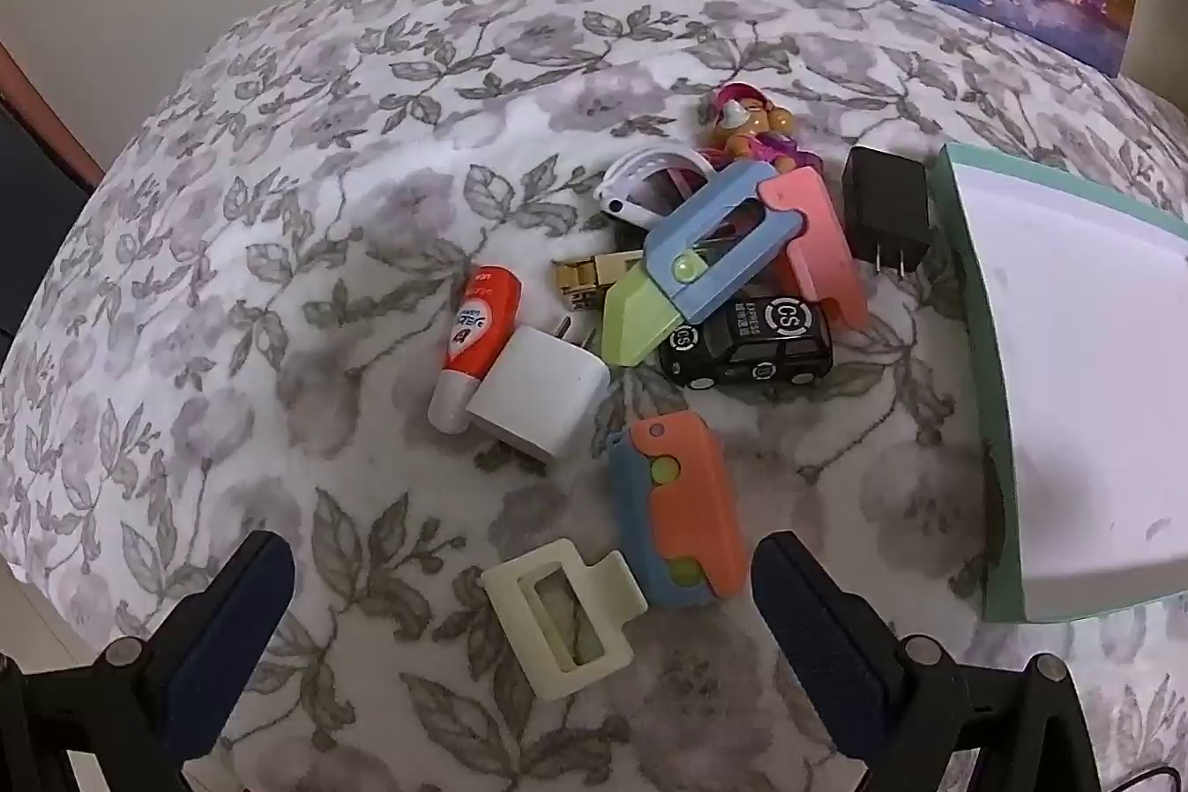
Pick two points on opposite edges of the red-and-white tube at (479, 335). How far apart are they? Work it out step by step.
Physical size ≈ 7.7 cm
Edges: (447, 433), (502, 268)
Size in the image = sqrt((502 - 447)^2 + (433 - 268)^2) = 174 px
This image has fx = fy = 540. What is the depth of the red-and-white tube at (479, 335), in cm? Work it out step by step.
Depth = focal length * physical size / size in the image = 540 * 7.7 / 174 = 23.9 cm
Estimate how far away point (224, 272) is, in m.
0.320
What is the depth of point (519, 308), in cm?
25.1
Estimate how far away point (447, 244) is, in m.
0.278
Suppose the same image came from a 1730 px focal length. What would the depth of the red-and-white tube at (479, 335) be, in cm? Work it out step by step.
Depth = focal length * physical size / size in the image = 1730 * 7.7 / 174 = 76.6 cm
